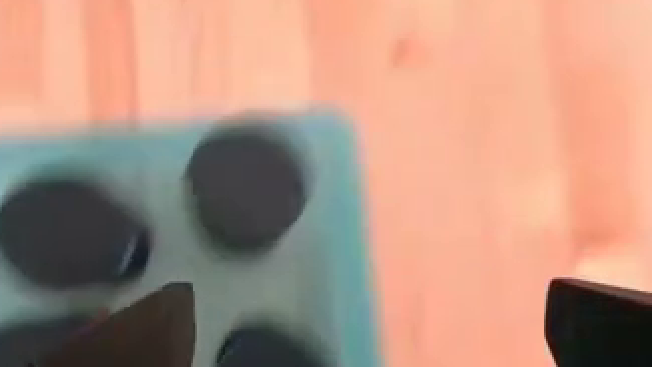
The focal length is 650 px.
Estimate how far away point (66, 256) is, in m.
0.227
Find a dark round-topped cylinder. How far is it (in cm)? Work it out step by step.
Position in the image: (70, 236)
Endpoints: (71, 178), (71, 288)
Span in the image = 288 − 178 = 110 px
Actual span ≈ 3.9 cm
Depth = focal length × actual span ÷ span in the image = 650 × 3.9 ÷ 110 = 23.0 cm
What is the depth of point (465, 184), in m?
0.360
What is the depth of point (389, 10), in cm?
36.7
